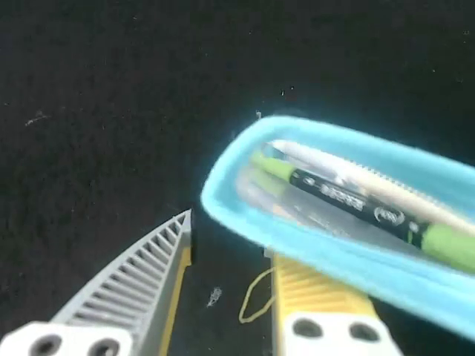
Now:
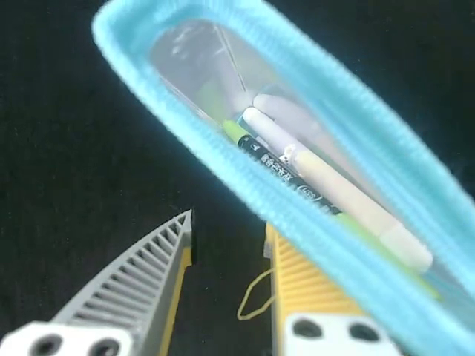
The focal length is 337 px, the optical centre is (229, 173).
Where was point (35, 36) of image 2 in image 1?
[122, 38]
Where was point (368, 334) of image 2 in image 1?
on the gripper
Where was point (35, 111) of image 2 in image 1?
[120, 107]
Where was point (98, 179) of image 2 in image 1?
[173, 174]
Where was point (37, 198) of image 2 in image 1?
[119, 187]
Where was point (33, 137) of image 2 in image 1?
[118, 131]
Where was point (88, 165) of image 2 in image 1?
[165, 159]
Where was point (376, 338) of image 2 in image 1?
on the gripper
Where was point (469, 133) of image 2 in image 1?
out of view
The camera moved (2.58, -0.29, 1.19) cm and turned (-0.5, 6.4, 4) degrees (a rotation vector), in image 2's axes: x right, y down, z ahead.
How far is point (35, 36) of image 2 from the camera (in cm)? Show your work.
Same point in image 1: (122, 38)
Lens distortion: small
With the camera's turn undone = (122, 38) rotated by (0.5, -6.4, -4) degrees = (68, 38)
Shift in x = 68 − 35 = 33 px
Pixels from centre = 68 − 229 = -161 px
Depth = (focal length × move right − pixels from centre × move ahead) ÷ shift = (337 × 2.58 − (-161) × 1.19) ÷ 33 = (869.46 − (-191.59)) ÷ 33 = 1061.05 ÷ 33 = 32.2 cm
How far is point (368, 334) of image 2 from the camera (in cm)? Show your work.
Same point in image 1: it moves with the camera, so can't triangulate
Depth ≈ 7.3 cm
